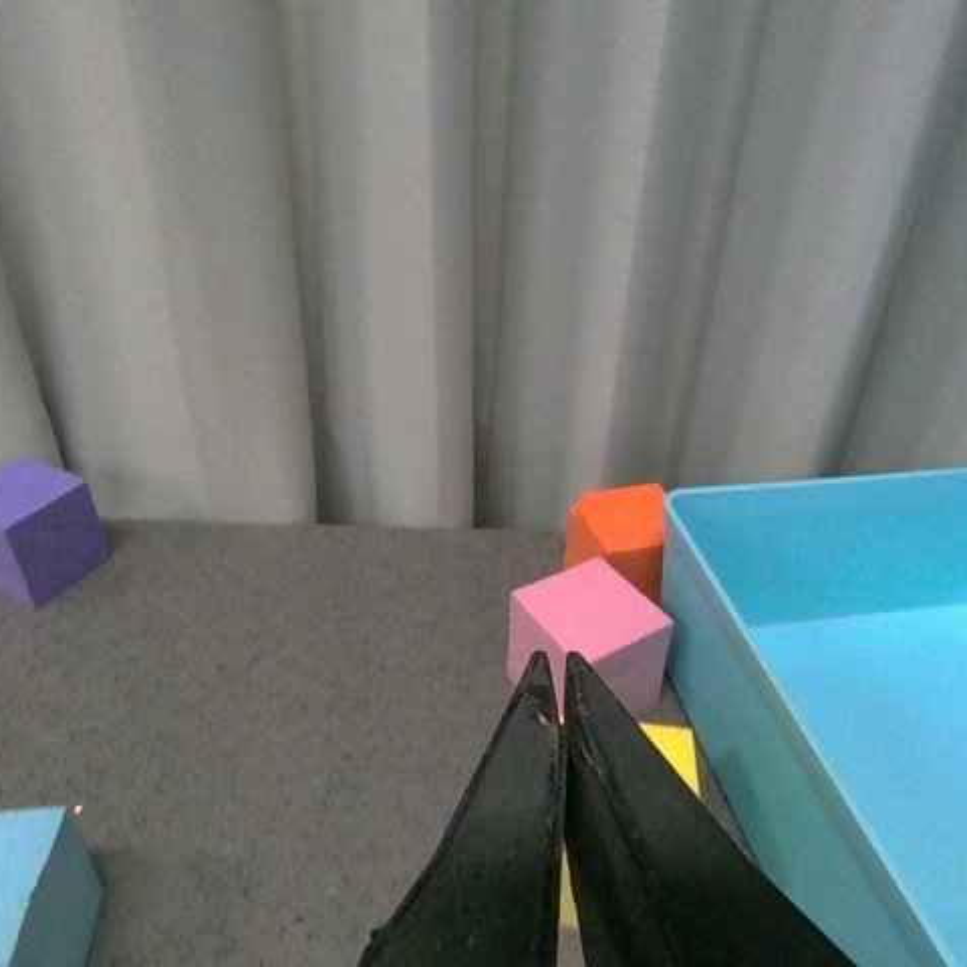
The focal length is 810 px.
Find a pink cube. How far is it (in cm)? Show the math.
Location: (587, 635)
Edge pixels: (508, 636), (669, 636)
Size in pixels = 669 - 508 = 161 px
Actual size ≈ 8.0 cm
Depth = focal length * actual size / size in pixels = 810 * 8.0 / 161 = 40.2 cm
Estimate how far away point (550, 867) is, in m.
0.066
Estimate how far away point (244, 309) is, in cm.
47.8
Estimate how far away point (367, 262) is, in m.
0.476
